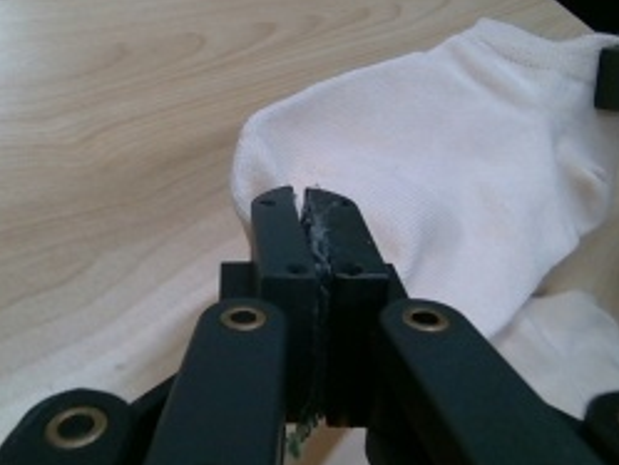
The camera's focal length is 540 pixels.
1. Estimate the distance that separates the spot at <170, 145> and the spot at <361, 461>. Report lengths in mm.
133 mm
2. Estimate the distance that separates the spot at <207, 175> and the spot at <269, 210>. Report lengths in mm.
113 mm
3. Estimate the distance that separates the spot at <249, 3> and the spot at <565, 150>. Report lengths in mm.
185 mm
